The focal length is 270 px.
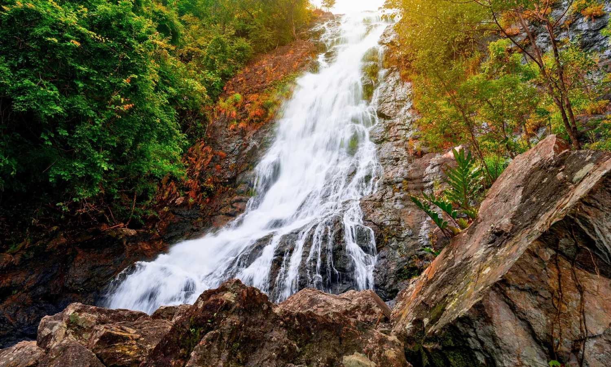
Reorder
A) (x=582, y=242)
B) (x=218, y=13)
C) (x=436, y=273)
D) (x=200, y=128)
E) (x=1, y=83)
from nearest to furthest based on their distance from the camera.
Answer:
(x=582, y=242)
(x=436, y=273)
(x=1, y=83)
(x=200, y=128)
(x=218, y=13)

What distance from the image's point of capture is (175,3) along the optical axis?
576 inches

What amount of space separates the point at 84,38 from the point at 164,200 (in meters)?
6.21

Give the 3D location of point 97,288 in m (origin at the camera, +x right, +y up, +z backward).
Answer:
(-6.06, -3.04, -7.71)

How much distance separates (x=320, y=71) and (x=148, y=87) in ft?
39.3

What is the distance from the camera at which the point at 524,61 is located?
28.8 ft

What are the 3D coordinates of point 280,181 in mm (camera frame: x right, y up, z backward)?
(-1146, 101, -11945)

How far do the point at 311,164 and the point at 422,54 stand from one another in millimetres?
6944

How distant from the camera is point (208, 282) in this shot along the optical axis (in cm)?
756

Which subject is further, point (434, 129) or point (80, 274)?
point (80, 274)

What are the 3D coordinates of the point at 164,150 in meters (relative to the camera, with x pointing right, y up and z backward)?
(-5.17, 1.20, -9.74)

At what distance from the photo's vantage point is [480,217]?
2.91 m

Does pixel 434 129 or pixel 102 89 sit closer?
pixel 434 129

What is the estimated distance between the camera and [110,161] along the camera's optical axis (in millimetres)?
8797

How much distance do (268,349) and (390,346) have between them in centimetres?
98

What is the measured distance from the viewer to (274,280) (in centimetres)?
696

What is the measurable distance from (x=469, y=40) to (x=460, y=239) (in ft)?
32.7

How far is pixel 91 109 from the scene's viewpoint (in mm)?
6914

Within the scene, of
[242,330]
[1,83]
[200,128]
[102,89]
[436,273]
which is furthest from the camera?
[200,128]

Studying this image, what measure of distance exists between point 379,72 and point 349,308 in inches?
579

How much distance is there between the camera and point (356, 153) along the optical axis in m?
11.3

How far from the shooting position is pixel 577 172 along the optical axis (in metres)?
1.97

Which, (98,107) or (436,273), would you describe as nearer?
(436,273)
